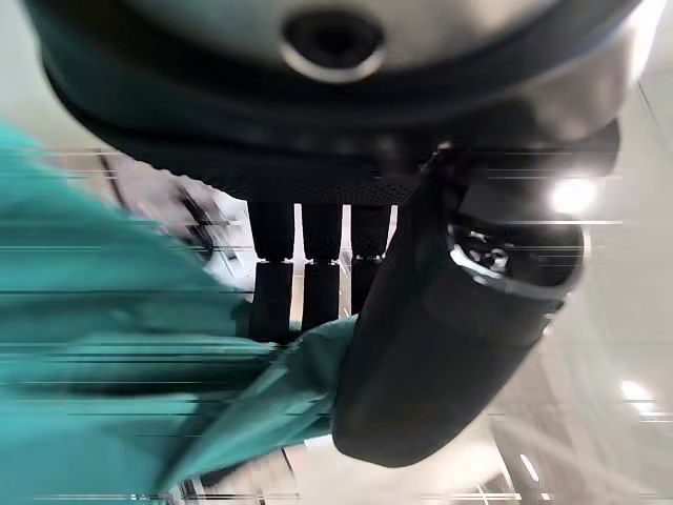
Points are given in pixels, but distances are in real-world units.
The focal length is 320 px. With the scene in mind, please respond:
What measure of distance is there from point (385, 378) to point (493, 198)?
0.160 ft

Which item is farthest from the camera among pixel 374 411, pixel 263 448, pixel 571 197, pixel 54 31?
pixel 263 448

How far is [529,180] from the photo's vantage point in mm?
61

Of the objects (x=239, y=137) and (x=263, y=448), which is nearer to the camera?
(x=239, y=137)

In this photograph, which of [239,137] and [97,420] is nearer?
[239,137]

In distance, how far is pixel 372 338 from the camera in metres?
0.080

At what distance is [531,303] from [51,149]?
11.95 inches

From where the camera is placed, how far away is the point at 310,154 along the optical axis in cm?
6.2

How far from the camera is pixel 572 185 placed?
0.061m

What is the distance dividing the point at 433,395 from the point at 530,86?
66mm

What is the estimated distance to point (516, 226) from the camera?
0.212 feet

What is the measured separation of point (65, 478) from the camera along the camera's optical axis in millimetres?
133

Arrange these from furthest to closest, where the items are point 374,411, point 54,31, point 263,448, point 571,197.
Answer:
point 263,448 > point 374,411 > point 571,197 > point 54,31

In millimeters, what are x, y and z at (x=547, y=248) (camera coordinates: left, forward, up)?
(-39, 63, 3)

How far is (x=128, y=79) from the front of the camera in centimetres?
4.7

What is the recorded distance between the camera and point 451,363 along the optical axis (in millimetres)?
70

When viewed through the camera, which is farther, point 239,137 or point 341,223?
point 341,223

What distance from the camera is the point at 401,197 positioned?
3.44 inches

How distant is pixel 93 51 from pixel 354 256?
0.373ft

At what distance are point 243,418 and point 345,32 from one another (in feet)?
0.423

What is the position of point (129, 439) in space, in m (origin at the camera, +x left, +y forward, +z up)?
(0.098, 0.140, -0.076)

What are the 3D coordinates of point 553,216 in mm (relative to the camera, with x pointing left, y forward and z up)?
(-40, 63, 10)

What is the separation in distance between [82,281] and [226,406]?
0.088 m
